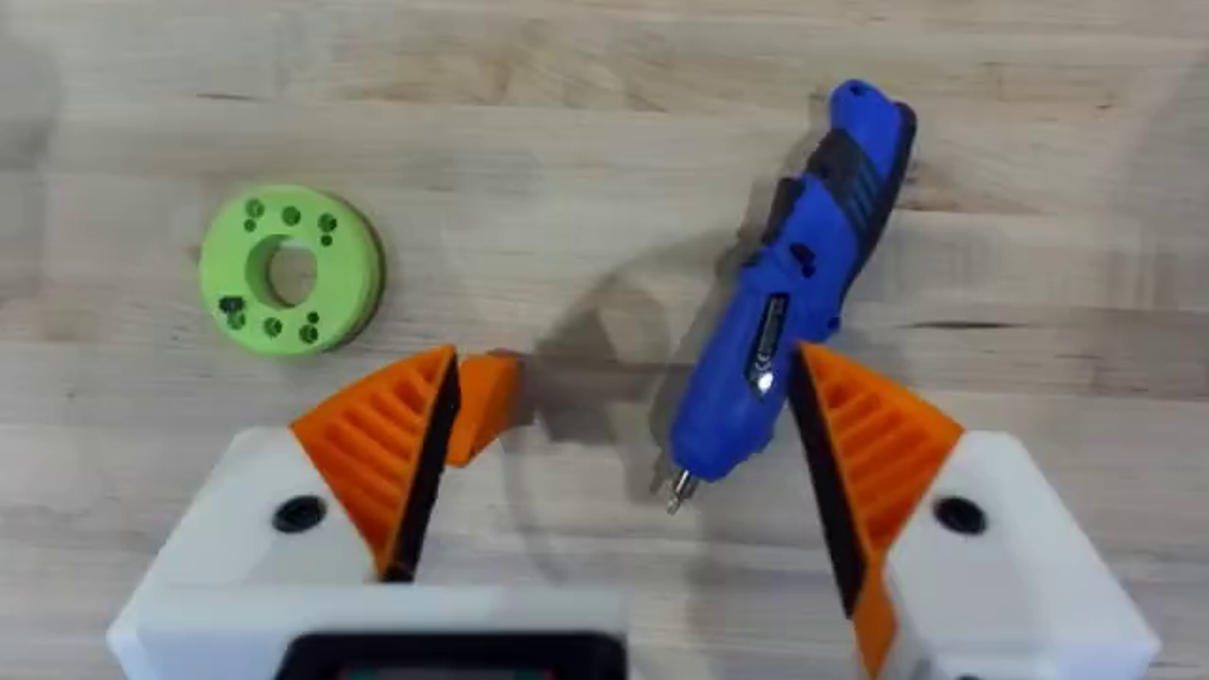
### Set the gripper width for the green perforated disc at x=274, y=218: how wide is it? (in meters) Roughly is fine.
0.09 m

